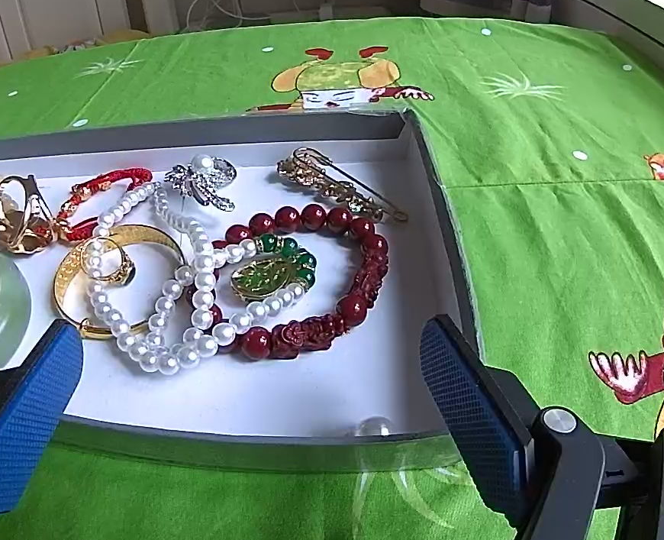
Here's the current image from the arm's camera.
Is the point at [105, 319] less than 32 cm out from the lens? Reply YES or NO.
YES
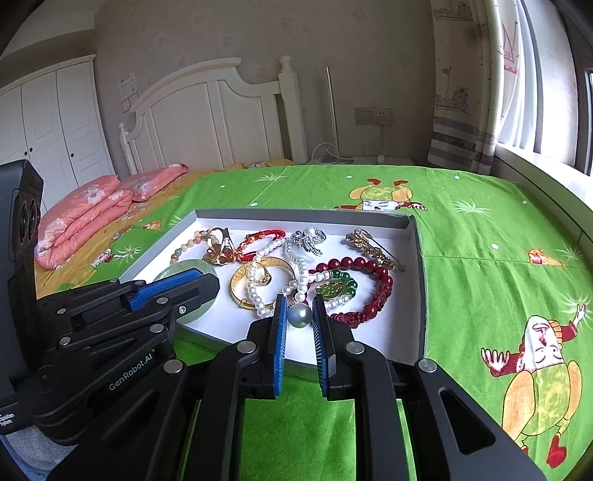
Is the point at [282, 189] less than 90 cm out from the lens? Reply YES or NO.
YES
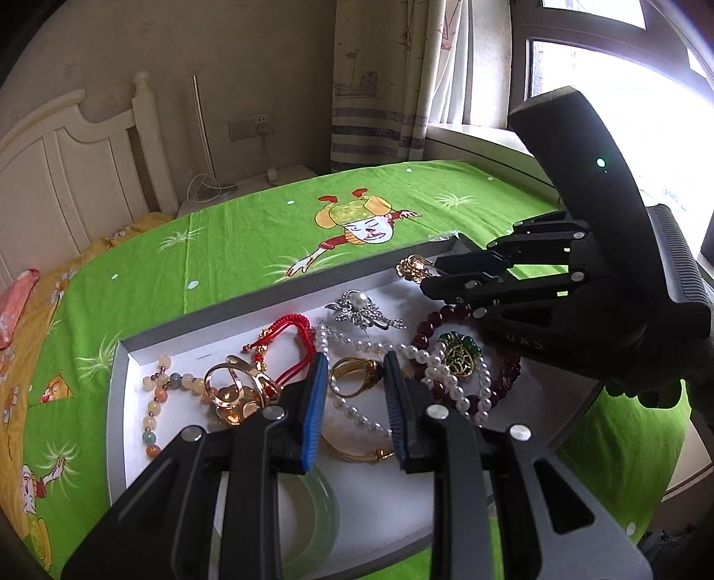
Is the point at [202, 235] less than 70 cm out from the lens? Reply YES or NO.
YES
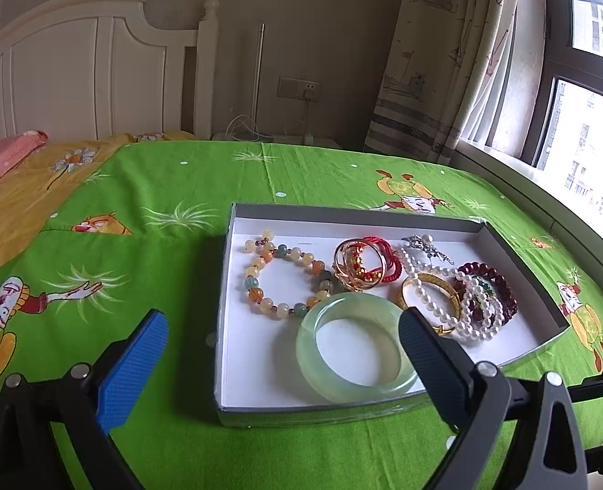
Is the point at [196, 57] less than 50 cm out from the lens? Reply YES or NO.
NO
